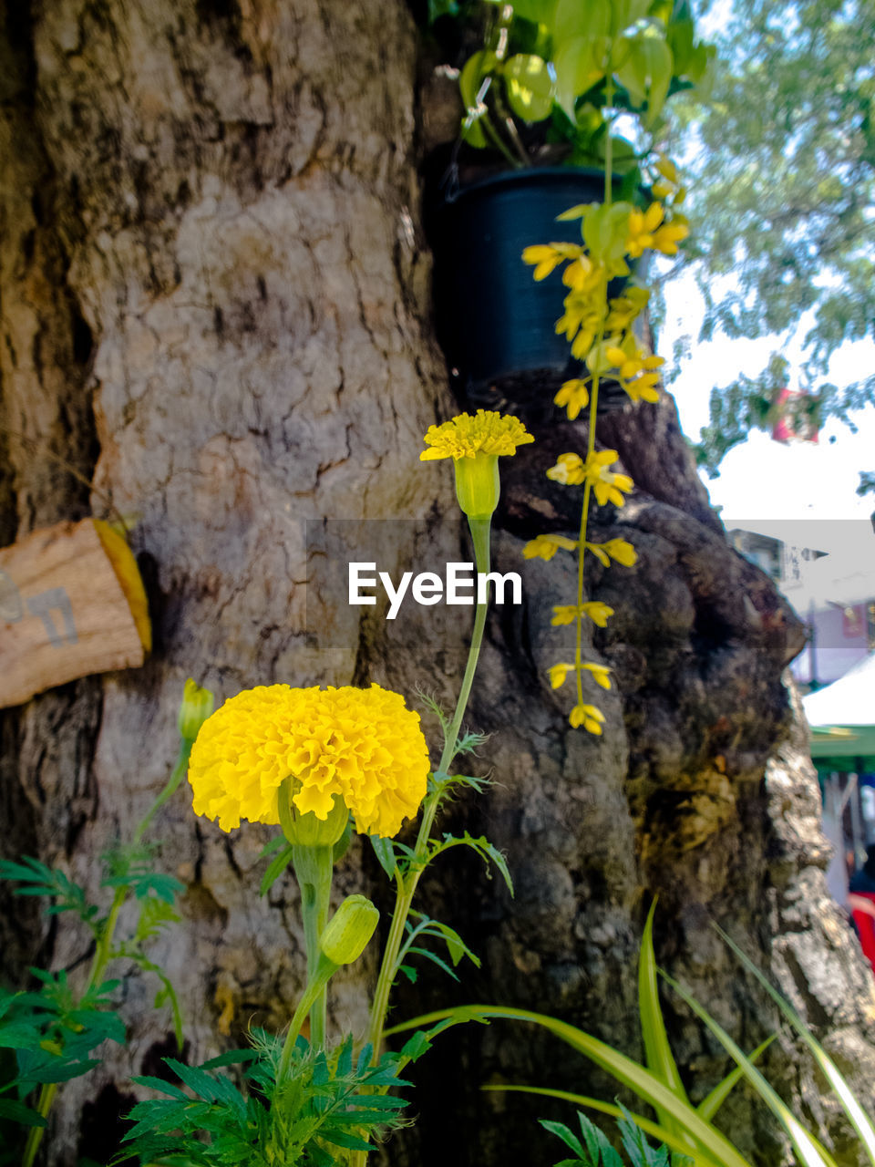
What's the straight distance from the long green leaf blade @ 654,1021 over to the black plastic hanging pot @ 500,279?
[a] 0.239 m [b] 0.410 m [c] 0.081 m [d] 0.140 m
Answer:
[b]
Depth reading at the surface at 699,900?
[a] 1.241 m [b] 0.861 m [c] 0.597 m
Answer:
[c]
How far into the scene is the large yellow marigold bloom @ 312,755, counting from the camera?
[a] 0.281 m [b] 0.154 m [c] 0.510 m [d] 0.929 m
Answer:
[a]
